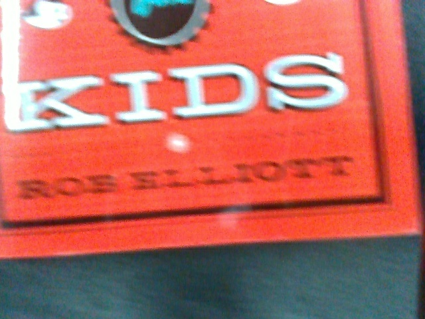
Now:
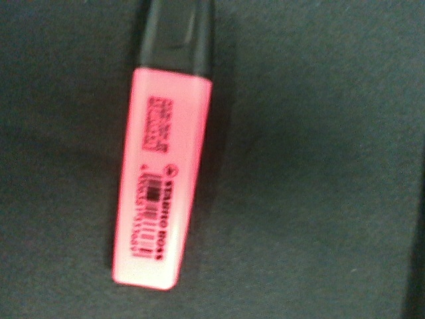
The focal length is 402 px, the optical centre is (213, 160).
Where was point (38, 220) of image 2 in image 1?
out of view
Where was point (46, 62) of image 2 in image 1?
out of view
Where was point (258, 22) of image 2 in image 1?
out of view
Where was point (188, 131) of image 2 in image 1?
out of view
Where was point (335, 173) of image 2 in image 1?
out of view
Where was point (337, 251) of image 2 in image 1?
out of view
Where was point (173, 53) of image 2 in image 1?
out of view
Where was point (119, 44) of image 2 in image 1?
out of view
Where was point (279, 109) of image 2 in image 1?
out of view
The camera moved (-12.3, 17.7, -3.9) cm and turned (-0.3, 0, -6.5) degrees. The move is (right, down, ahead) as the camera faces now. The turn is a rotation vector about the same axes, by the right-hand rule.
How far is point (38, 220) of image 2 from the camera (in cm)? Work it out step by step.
Match in image 1: out of view, so can't triangulate
Depth: about 15.3 cm
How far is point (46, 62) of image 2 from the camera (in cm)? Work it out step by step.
Match in image 1: out of view, so can't triangulate
Depth: about 15.2 cm
